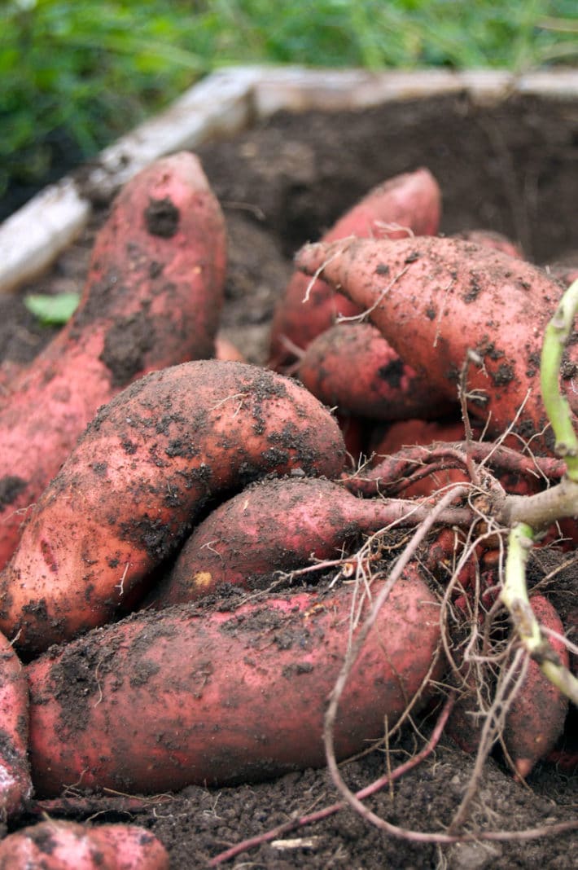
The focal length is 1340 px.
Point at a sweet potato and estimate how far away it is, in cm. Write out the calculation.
Position in the image: (225, 692)
Endpoints: (30, 733), (437, 643)
Span in the image = sqrt((437 - 30)^2 + (733 - 643)^2) = 417 px
True span: about 17.7 cm
Distance = focal length * true span / span in the image = 1340 * 17.7 / 417 = 56.9 cm
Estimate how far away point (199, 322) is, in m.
0.721
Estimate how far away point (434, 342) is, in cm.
65.2
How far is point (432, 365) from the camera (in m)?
0.662
